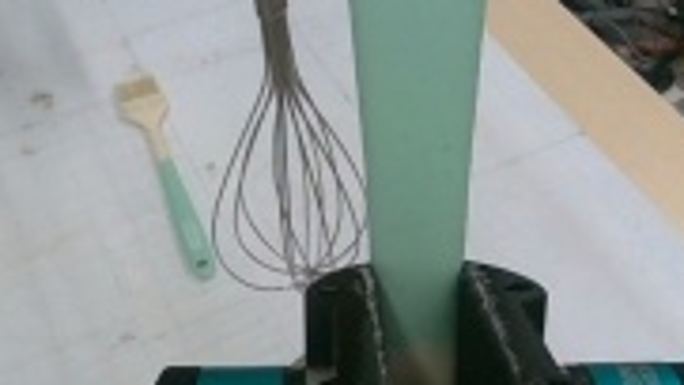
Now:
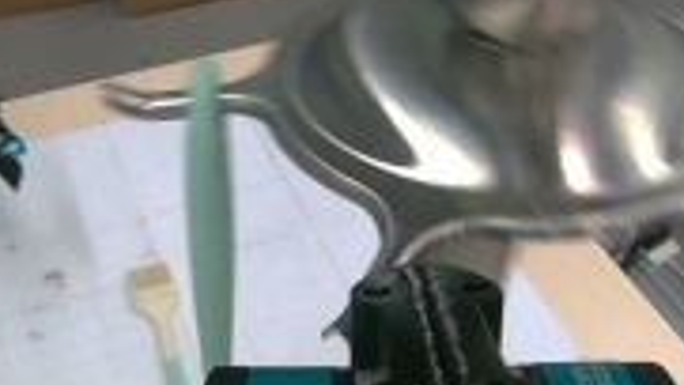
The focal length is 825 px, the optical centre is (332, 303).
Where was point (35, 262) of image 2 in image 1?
[22, 86]
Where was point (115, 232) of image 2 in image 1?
[101, 53]
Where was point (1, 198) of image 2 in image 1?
out of view
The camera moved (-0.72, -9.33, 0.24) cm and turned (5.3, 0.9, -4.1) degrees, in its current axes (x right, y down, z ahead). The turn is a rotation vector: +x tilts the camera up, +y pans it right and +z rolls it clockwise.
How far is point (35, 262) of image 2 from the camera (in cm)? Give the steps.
Same point in image 1: (22, 86)
Lens distortion: small
Without the rotation = (22, 86) rotated by (-5.3, -0.9, 4.1) degrees = (27, 143)
Shift in y = 143 − 262 = -119 px
Pixels from centre = 143 − 303 = -160 px
Depth = (focal length × move down − pixels from centre × move ahead) ÷ shift = (825 × (-9.33) − (-160) × 0.24) ÷ (-119) = (-7697.25 − (-38.4)) ÷ (-119) = -7658.85 ÷ (-119) = 64.4 cm
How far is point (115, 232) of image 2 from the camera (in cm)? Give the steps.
Same point in image 1: (101, 53)
Lens distortion: small
Without the rotation = (101, 53) rotated by (-5.3, -0.9, 4.1) degrees = (108, 117)
Shift in y = 117 − 232 = -115 px
Pixels from centre = 117 − 303 = -186 px
Depth = (focal length × move down − pixels from centre × move ahead) ÷ shift = (825 × (-9.33) − (-186) × 0.24) ÷ (-115) = (-7697.25 − (-44.64)) ÷ (-115) = -7652.61 ÷ (-115) = 66.5 cm
